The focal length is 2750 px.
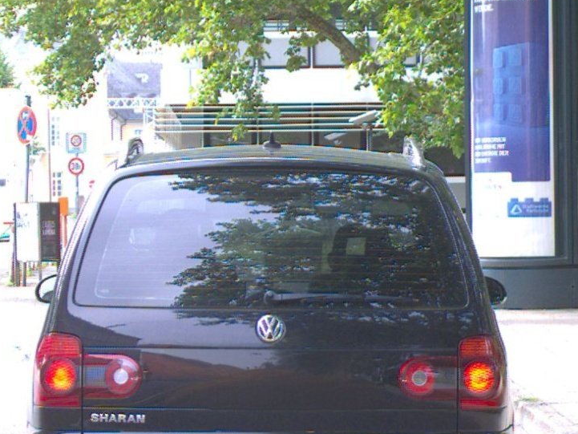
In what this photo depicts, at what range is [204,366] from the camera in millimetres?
8951

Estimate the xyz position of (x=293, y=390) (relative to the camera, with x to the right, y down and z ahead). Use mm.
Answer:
(16, 564, 8980)

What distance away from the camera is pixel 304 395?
8.95 meters

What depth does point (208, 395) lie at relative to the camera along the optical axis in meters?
8.60

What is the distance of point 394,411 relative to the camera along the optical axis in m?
8.98

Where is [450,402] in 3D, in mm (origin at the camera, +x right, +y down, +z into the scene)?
(519, 594, 8862)

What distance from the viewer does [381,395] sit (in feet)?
29.4

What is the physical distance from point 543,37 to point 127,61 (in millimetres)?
29565

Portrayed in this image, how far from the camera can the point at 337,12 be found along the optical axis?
57274mm

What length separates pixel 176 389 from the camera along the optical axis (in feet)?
29.4

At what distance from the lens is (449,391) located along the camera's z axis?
8.91 meters

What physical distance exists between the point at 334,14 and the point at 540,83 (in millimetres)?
27413

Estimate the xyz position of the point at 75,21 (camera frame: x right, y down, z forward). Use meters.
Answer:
(-3.86, -3.52, 49.89)

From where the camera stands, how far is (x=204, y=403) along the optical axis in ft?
29.3
